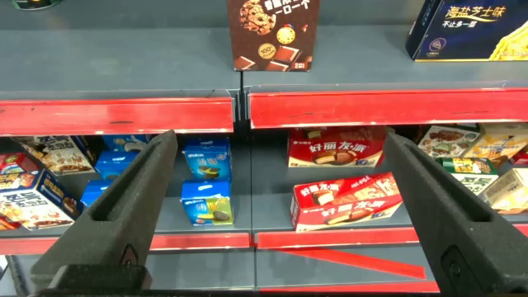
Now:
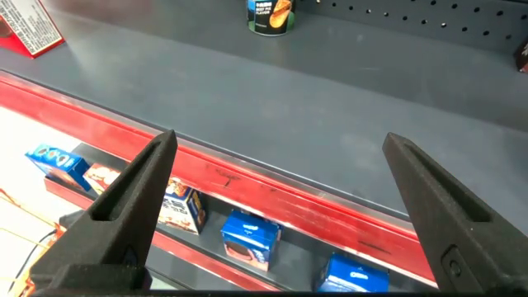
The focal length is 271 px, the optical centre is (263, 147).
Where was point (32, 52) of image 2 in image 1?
out of view
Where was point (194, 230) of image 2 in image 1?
[68, 220]
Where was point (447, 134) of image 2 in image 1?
[178, 40]
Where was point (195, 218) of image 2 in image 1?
[60, 206]
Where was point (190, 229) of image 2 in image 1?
[64, 221]
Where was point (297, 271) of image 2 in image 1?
[174, 215]
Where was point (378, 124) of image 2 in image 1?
[126, 46]
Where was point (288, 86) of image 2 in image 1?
[51, 39]
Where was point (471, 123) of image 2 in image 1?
[197, 29]
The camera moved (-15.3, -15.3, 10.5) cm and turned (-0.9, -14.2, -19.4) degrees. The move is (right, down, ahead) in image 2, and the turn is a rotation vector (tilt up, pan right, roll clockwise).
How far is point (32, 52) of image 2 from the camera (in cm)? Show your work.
In image 1: out of view, so can't triangulate
Depth ~ 32.0 cm
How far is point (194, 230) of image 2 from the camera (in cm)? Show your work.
In image 1: (68, 220)
Lens distortion: small
Without the rotation = (68, 220) rotated by (0.9, 14.2, 19.4) degrees = (145, 157)
Parallax in y = 157 - 230 = -73 px
Pixels from centre = 157 - 147 = 10 px
Depth = (focal length * move down - pixels from centre * move ahead) / parallax = (271 * (-15.3) - 10 * 10.5) / (-73) = (-4146.3 - 105) / (-73) = -4251.3 / (-73) = 58.2 cm
